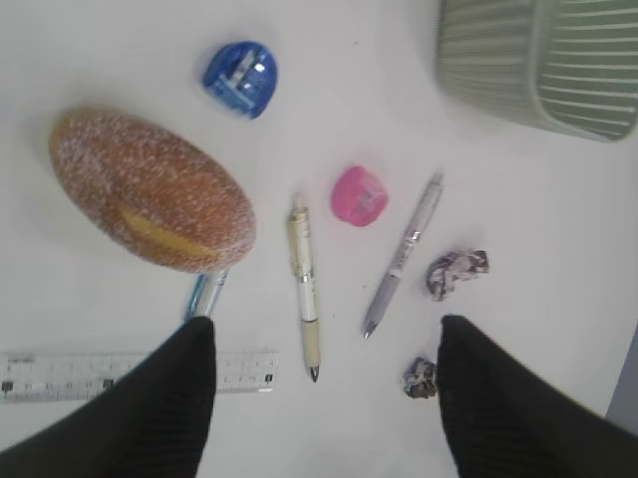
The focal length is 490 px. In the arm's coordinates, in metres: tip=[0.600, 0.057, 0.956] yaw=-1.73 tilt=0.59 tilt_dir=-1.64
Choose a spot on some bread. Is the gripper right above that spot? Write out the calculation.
Bread: at (153, 190)
Spot straight below the gripper: (165, 215)
Offset right in the picture ≈ -0.005 m
Offset up in the picture ≈ 0.012 m
Picture right, in the arm's axes = (cos(yaw), sin(yaw)) = (cos(-1.73), sin(-1.73)) = (-0.159, -0.987)
Picture up, in the arm's axes = (-sin(yaw), cos(yaw)) = (0.987, -0.159)
Move = offset right × picture right + offset up × picture up = -0.005 × (-0.159, -0.987) + 0.012 × (0.987, -0.159) = (0.013, 0.003) m
Goal = tip + move = (0.600, 0.057) + (0.013, 0.003) = (0.613, 0.060) m
Distance to move = √(0.013² + 0.003²) = 0.013 m
Lined up (within 0.02 m)? 0.013 < 0.02, so yes
